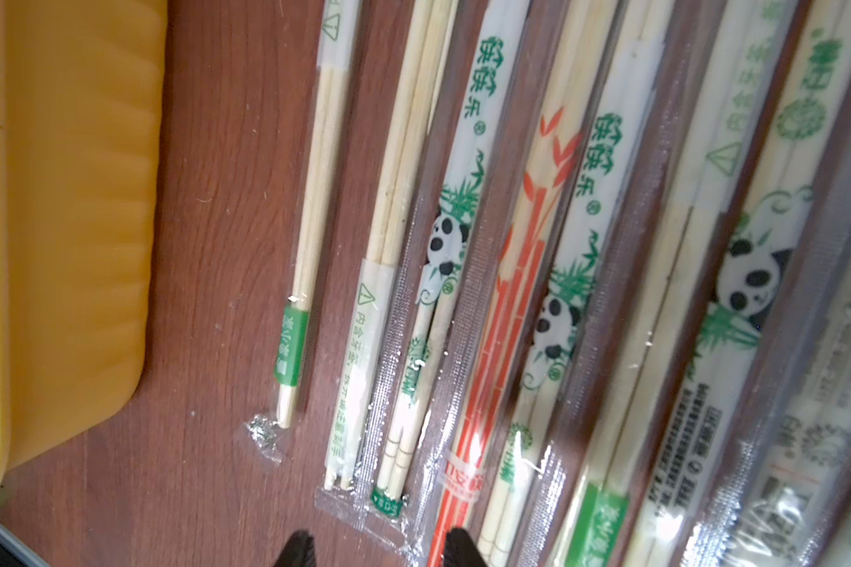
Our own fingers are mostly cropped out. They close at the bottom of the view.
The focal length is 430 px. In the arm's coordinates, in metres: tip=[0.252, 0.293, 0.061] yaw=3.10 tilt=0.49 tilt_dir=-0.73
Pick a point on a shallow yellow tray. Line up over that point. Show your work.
Shallow yellow tray: at (76, 134)
Going straight down, the gripper lands at: (448, 464)
Error right in the picture ≈ -0.112 m
Error up in the picture ≈ 0.095 m
Picture right, in the arm's axes = (cos(yaw), sin(yaw)) = (cos(3.10), sin(3.10)) = (-0.999, 0.042)
Picture up, in the arm's axes = (-sin(yaw), cos(yaw)) = (-0.042, -0.999)
Move = error right × picture right + error up × picture up = -0.112 × (-0.999, 0.042) + 0.095 × (-0.042, -0.999) = (0.108, -0.100) m
New position = tip + move = (0.252, 0.293) + (0.108, -0.100) = (0.360, 0.193) m
Distance to move = √(0.108² + (-0.100)²) = 0.147 m
Lined up before moving (within 0.02 m)? 0.147 ≥ 0.02, so no
